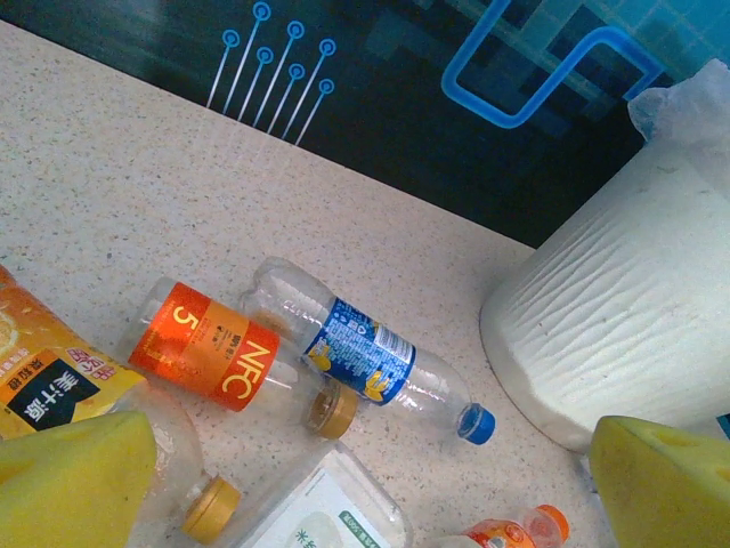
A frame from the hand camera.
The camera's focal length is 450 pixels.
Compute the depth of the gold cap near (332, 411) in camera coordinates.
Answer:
~30.6 centimeters
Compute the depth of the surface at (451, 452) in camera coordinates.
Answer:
~38.6 centimeters
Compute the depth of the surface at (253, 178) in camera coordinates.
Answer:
~47.2 centimeters
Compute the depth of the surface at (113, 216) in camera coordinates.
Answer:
~35.4 centimeters
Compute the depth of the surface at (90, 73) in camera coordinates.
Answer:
~44.0 centimeters
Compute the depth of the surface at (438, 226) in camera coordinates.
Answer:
~61.4 centimeters
